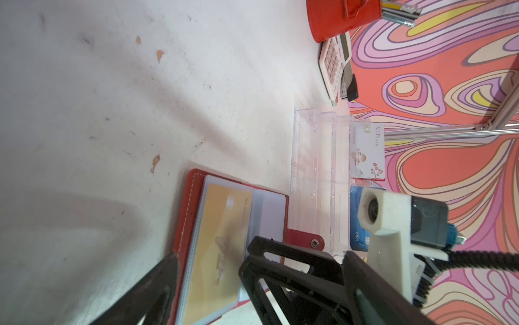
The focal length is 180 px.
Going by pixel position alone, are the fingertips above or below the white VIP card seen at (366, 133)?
below
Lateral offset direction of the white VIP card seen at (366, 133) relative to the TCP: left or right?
right
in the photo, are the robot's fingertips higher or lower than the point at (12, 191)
lower
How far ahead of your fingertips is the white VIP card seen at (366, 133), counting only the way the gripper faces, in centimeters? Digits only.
22.0
